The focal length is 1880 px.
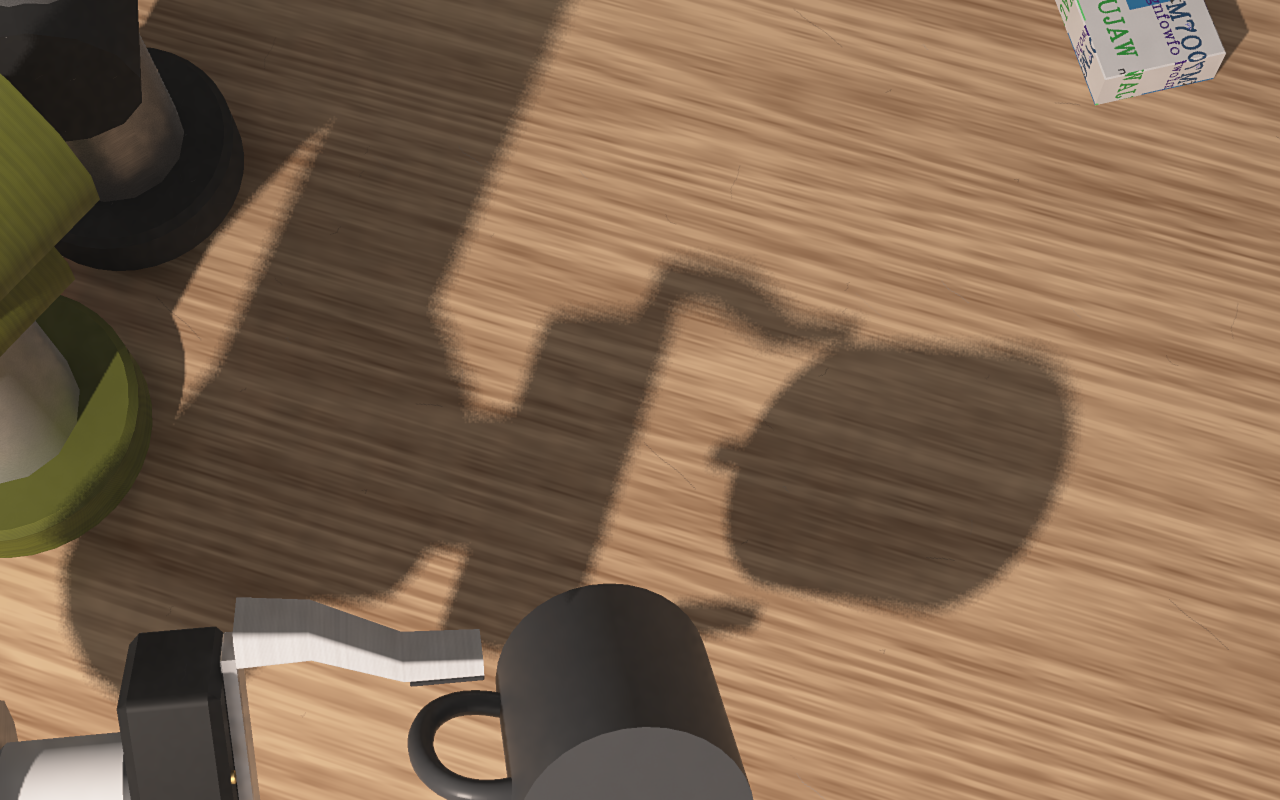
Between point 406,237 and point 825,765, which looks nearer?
point 825,765

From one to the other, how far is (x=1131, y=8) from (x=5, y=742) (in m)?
0.690

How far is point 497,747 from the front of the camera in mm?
915

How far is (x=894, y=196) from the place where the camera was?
3.348ft

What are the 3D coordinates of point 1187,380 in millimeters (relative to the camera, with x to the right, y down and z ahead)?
(284, -10, 978)

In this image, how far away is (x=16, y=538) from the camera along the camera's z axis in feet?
3.040

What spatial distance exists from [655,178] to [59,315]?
322 mm

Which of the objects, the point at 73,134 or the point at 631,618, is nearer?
the point at 631,618

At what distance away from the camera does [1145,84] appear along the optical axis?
1.029 meters

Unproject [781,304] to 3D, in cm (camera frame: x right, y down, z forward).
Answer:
(7.5, -5.1, 99.8)

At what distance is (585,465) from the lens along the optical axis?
0.967 meters

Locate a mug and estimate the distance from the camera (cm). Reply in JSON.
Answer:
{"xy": [596, 708], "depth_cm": 67.4}

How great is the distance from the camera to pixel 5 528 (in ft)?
3.033

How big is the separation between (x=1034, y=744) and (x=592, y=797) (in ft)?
1.045

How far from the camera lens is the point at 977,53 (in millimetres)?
1052

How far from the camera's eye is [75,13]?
0.830 metres

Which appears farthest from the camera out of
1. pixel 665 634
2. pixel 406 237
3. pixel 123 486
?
pixel 406 237

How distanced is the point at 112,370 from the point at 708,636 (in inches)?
12.98
